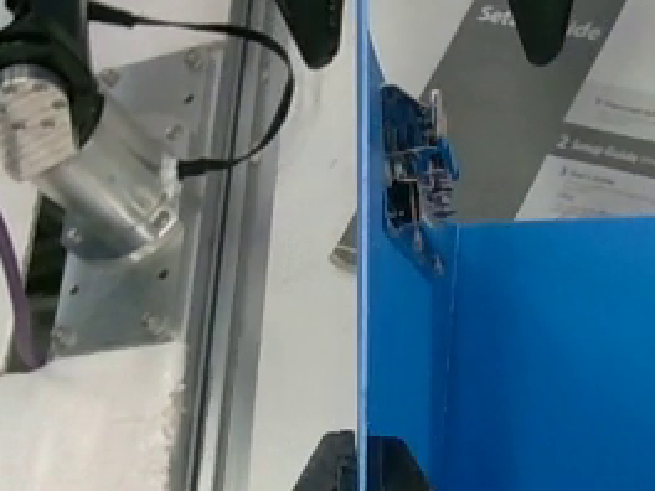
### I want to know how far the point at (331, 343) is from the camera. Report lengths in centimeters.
48.7

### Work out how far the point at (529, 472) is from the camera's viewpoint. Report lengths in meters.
0.310

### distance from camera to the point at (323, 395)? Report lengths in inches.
18.7

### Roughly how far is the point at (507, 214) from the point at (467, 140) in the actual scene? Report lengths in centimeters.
5.3

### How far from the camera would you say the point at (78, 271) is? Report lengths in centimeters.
57.4

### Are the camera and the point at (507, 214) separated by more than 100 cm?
Nope

